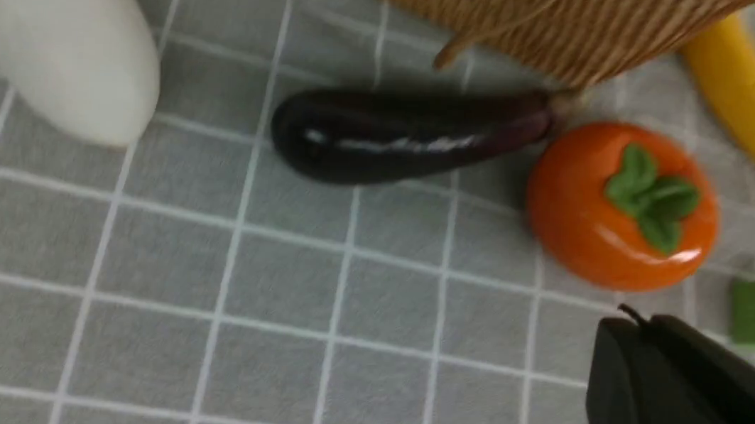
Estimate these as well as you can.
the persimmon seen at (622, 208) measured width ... 8.3 centimetres
